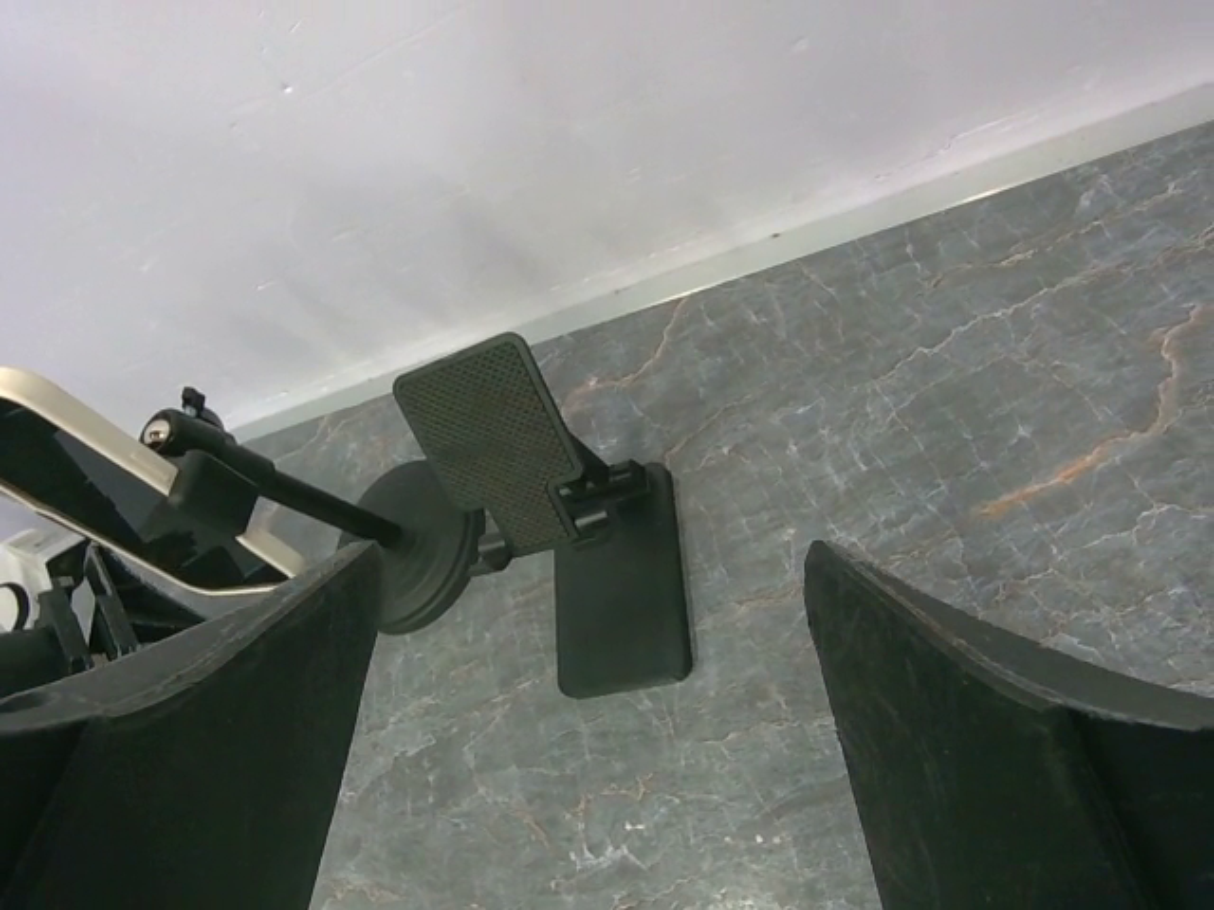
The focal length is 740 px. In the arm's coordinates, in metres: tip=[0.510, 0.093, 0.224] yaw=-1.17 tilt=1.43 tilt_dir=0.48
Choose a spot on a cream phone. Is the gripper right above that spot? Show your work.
Cream phone: pixel (69, 463)
Going straight down, the gripper lands at: (844, 730)
Gap right in the image ≈ -0.222 m
Gap up in the image ≈ 0.083 m
Image right, in the arm's axes = (cos(yaw), sin(yaw)) = (cos(-1.17), sin(-1.17)) = (0.390, -0.921)
Image up, in the arm's axes = (-sin(yaw), cos(yaw)) = (0.921, 0.390)
Move = gap right · image right + gap up · image up = -0.222 · (0.390, -0.921) + 0.083 · (0.921, 0.390) = (-0.010, 0.237) m
Target = tip + move = (0.510, 0.093) + (-0.010, 0.237) = (0.500, 0.330) m
Distance to move = √((-0.010)² + 0.237²) = 0.237 m
Lined up (within 0.02 m)? 0.237 ≥ 0.02, so no
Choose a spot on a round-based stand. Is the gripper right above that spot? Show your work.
Round-based stand: pixel (427, 564)
Going straight down, the gripper lands at: (844, 730)
Gap right in the image ≈ -0.217 m
Gap up in the image ≈ 0.113 m
Image right, in the arm's axes = (cos(yaw), sin(yaw)) = (cos(-1.17), sin(-1.17)) = (0.390, -0.921)
Image up, in the arm's axes = (-sin(yaw), cos(yaw)) = (0.921, 0.390)
Move = gap right · image right + gap up · image up = -0.217 · (0.390, -0.921) + 0.113 · (0.921, 0.390) = (0.019, 0.244) m
Target = tip + move = (0.510, 0.093) + (0.019, 0.244) = (0.529, 0.337) m
Distance to move = √(0.019² + 0.244²) = 0.245 m
Lined up (within 0.02 m)? 0.245 ≥ 0.02, so no
